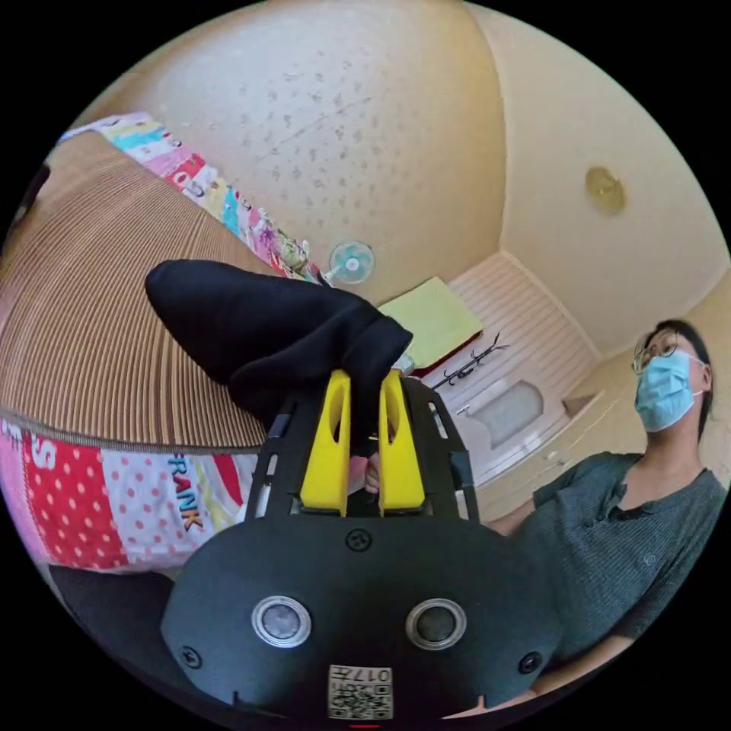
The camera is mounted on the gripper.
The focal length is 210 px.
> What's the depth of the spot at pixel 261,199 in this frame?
I'd say 0.956 meters.
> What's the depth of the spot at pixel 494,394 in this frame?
I'd say 2.169 meters.
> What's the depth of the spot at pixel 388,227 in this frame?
I'd say 1.574 meters.
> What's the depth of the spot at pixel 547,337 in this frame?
I'd say 2.046 meters.
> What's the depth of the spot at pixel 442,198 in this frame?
I'd say 1.467 meters.
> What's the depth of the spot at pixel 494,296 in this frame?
I'd say 2.350 meters.
